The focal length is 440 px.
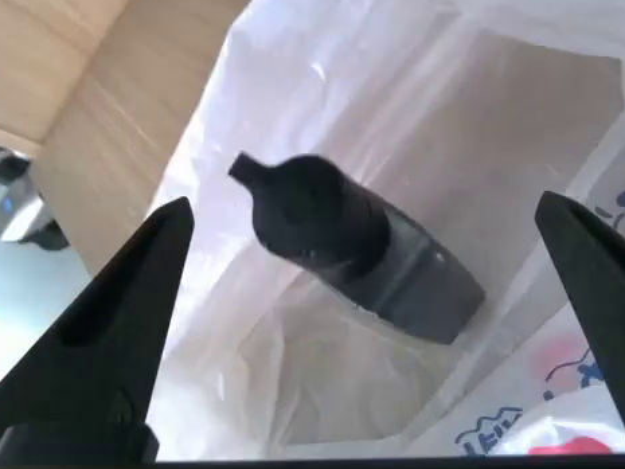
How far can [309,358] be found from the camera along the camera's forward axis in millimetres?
252

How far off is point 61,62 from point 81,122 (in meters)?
0.072

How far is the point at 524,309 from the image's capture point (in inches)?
7.57

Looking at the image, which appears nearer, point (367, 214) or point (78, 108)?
point (367, 214)

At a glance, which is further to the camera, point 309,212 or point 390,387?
point 390,387

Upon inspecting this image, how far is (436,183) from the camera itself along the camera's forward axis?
8.94 inches

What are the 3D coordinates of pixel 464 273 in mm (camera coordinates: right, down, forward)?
(68, 17, 195)

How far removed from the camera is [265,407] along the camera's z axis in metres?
0.245

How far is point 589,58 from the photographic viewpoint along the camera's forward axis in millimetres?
197

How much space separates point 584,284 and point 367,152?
13.6 cm

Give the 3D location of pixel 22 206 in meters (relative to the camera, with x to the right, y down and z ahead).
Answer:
(-0.991, -0.097, 1.529)

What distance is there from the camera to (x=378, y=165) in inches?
9.13

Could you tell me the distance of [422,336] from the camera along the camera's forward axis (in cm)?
20.0

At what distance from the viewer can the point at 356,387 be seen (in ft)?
0.766

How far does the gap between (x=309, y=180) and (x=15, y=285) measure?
2.122m

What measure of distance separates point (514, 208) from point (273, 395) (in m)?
0.162

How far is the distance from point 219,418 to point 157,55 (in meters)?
0.336

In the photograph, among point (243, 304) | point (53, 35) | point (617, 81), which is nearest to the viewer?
point (617, 81)

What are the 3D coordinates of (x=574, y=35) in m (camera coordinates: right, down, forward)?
(0.112, -0.085, 0.183)

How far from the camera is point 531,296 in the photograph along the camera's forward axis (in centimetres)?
19.3

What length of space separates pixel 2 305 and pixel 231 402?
6.719 feet

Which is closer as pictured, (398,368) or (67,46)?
(398,368)

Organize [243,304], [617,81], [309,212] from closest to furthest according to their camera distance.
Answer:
[309,212], [617,81], [243,304]
